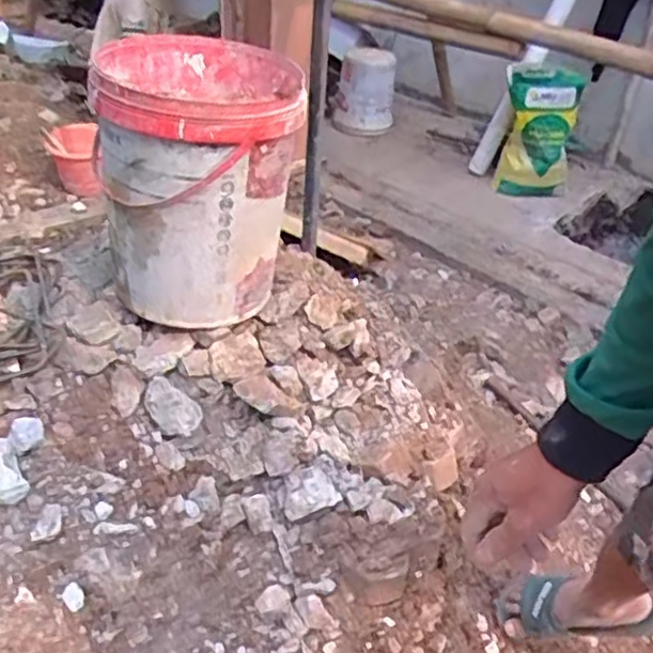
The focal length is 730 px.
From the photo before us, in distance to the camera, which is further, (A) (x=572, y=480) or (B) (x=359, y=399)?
(B) (x=359, y=399)

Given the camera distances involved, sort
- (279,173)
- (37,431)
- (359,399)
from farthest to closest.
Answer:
(359,399) > (279,173) > (37,431)

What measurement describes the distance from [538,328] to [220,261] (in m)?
1.58

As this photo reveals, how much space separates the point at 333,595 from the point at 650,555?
1.610ft

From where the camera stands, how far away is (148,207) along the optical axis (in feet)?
3.45

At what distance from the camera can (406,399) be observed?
49.97 inches

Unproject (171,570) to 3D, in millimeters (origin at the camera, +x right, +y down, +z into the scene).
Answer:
(-216, 340, 1000)

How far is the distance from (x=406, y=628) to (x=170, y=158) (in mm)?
771

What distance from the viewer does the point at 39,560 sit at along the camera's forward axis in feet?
2.87

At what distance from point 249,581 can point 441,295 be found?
5.291ft

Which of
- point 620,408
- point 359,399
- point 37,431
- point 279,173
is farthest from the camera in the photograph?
point 359,399

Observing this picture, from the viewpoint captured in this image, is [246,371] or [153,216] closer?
[153,216]

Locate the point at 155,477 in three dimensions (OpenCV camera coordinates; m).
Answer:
(-0.251, 0.222, 1.058)

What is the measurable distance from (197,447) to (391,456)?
0.32 meters

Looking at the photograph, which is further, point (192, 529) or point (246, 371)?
point (246, 371)

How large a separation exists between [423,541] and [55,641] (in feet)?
1.82

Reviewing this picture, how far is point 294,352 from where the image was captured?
1.27 metres

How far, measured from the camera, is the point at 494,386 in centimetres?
205.3

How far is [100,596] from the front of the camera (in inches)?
35.13

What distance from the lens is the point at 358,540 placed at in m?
1.09

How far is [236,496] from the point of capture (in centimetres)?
111.5

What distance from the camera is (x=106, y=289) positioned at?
49.59 inches

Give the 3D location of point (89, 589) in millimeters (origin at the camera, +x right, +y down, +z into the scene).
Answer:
(-296, 328, 889)
